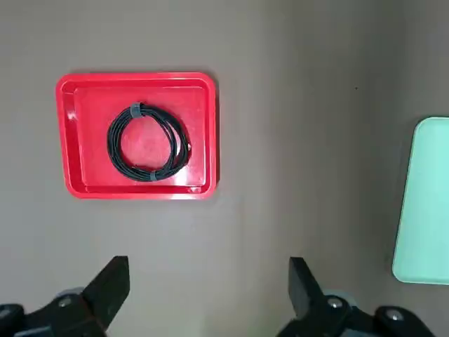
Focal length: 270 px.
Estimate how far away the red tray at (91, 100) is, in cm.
58.4
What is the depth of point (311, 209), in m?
0.618
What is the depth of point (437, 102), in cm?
57.1
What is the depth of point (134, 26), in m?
0.564
